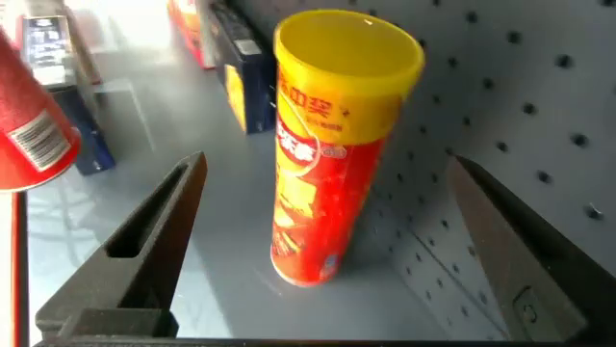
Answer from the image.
Prompt: Taking depth into account, what's the distance between the surface at <331, 148> and the surface at <198, 287>?
Response: Just about 20.3 cm.

Prompt: whats closer to the camera the slim can located at <331, 145> or the surface at <70, 319>
Response: It's the surface at <70, 319>.

Prompt: Need to know if the surface at <533, 98> is further from the camera than the surface at <250, 150>. Reply YES or NO.
Response: NO.

Prompt: Give me the direct distance from the slim can located at <331, 145> to the surface at <70, 319>.
Response: roughly 11.9 cm

Prompt: distance from camera to the surface at <331, 148>?
Response: I'd estimate 15.7 cm.

